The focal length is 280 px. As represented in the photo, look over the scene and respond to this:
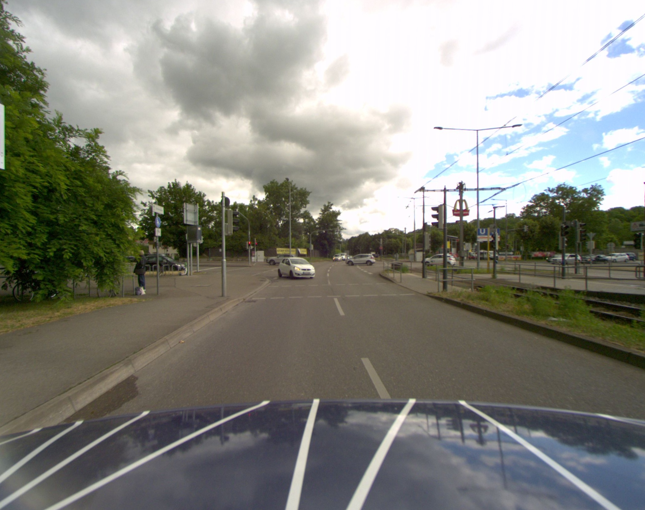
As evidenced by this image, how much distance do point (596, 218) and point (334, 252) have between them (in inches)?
2167

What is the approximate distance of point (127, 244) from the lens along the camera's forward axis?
354 inches

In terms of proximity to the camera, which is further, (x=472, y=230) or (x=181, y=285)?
(x=472, y=230)

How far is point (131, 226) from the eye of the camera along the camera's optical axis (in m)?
9.00

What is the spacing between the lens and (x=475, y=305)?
823 centimetres

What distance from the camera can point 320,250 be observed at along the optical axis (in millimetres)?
66720

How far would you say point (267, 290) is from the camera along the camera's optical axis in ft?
45.4

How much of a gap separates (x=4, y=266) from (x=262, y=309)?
20.2ft

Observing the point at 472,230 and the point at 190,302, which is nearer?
the point at 190,302

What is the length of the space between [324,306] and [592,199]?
73051mm

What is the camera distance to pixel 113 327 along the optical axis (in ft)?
19.8

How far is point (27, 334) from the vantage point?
5.46 m

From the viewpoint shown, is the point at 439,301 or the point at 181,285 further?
the point at 181,285

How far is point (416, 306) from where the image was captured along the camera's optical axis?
923 centimetres

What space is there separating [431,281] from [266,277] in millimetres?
12021

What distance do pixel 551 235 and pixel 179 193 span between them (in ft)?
248

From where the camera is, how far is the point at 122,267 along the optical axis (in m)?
8.96

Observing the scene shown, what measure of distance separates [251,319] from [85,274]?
16.7 ft

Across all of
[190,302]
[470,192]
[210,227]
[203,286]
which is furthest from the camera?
[210,227]

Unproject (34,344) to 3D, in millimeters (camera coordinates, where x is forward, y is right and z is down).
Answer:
(4863, -5061, 1565)

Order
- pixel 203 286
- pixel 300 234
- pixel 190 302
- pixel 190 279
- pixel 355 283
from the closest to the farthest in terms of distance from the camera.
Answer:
1. pixel 190 302
2. pixel 203 286
3. pixel 355 283
4. pixel 190 279
5. pixel 300 234

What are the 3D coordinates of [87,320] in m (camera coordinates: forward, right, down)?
(6.61, -5.58, 1.56)

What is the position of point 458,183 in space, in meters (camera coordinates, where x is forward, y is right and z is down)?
(25.62, 12.10, -6.32)
